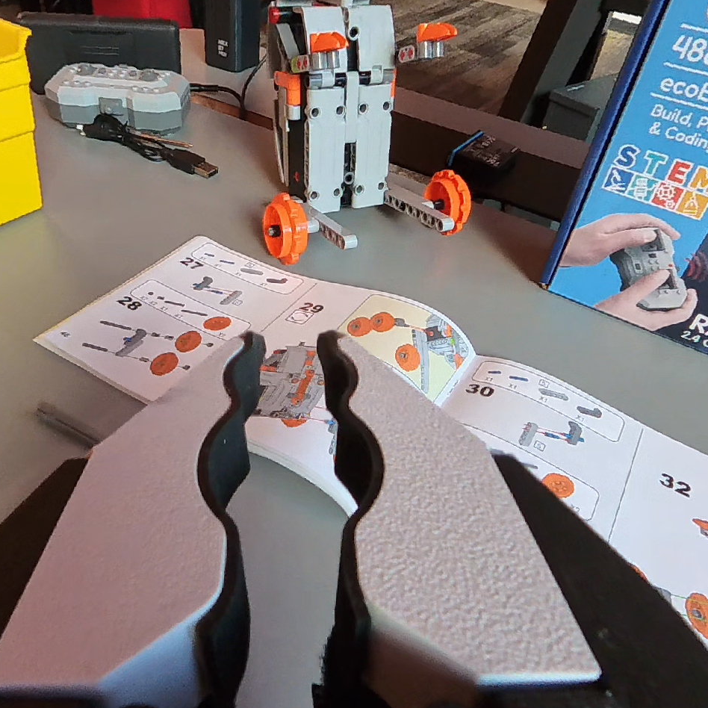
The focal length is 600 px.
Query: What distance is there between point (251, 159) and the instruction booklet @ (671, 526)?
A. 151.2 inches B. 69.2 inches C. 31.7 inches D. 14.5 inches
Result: D.
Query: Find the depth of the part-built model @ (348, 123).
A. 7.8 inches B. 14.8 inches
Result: B.
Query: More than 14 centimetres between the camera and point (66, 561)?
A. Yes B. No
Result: B.
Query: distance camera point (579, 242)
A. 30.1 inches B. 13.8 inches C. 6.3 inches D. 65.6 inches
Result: B.
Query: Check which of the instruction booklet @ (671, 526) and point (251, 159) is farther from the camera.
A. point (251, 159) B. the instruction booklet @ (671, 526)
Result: A.
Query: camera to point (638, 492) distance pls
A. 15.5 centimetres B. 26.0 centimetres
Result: B.
